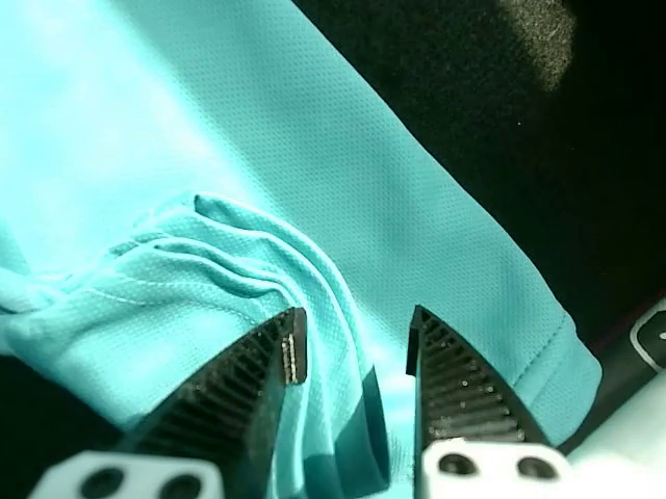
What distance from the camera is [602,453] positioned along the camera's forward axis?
15.0 cm

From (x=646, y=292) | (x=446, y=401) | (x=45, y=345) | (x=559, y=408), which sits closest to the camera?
(x=446, y=401)

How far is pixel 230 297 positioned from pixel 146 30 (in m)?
0.08

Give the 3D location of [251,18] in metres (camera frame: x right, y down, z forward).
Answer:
(-0.023, -0.067, 0.142)

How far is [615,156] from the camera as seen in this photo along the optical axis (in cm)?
18.2

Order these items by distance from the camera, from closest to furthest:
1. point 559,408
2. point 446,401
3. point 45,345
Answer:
point 446,401 → point 45,345 → point 559,408

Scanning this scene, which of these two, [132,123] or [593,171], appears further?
[593,171]

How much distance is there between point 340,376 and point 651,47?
16.9cm

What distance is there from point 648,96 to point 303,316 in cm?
15.9

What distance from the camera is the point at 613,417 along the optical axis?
162 mm

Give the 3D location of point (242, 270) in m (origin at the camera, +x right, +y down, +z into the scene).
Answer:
(-0.025, 0.008, 0.140)

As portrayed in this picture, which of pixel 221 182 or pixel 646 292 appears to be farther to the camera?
pixel 646 292

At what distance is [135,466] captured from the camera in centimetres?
7.5

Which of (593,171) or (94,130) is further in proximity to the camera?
(593,171)

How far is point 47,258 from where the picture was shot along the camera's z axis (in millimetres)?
130

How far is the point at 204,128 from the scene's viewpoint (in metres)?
0.14

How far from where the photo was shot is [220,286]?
0.454 ft

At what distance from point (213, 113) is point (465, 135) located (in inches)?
3.39

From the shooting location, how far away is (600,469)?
5.72 inches

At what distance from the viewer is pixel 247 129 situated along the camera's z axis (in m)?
0.14

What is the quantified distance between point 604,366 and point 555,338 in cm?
3.4

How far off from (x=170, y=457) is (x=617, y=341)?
0.18 metres

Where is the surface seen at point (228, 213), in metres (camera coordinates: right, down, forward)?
(-0.030, -0.009, 0.140)
